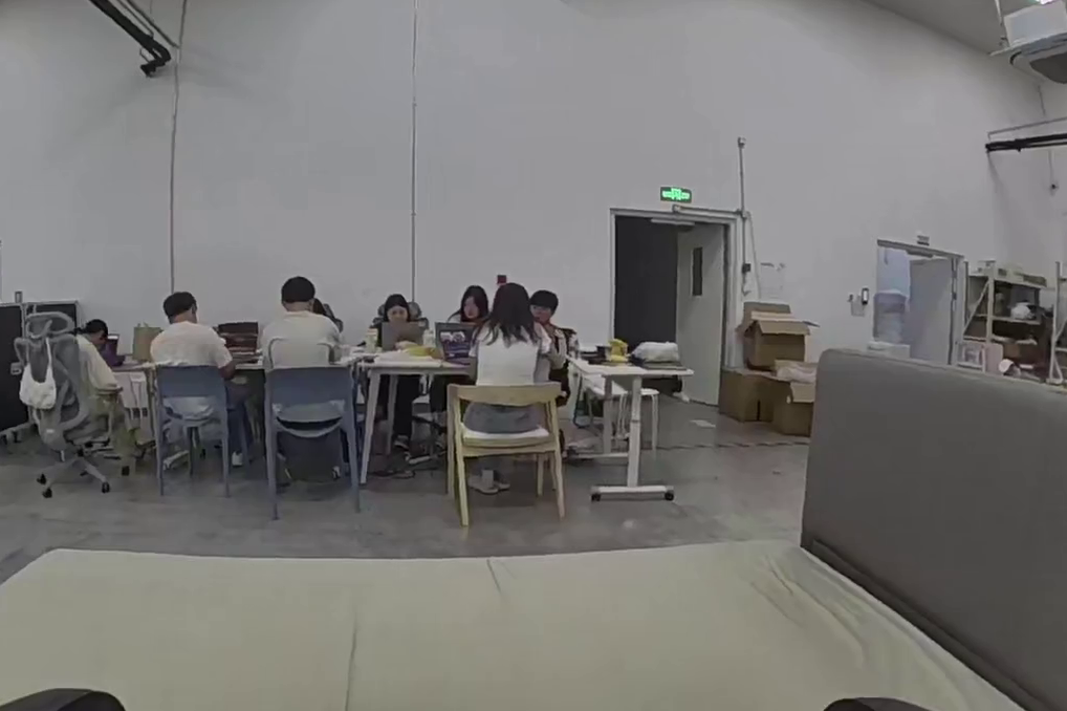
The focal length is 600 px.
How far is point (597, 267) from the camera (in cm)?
612.4
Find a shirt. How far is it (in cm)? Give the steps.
Location: (298, 336)
Edge pixels: (260, 339), (340, 339)
Size in the image = 340 − 260 = 80 px
True size ≈ 43.5 cm
Depth = focal length × true size / size in the image = 600 × 43.5 / 80 = 326.2 cm
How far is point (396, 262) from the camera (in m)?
5.91
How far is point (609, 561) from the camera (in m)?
1.37
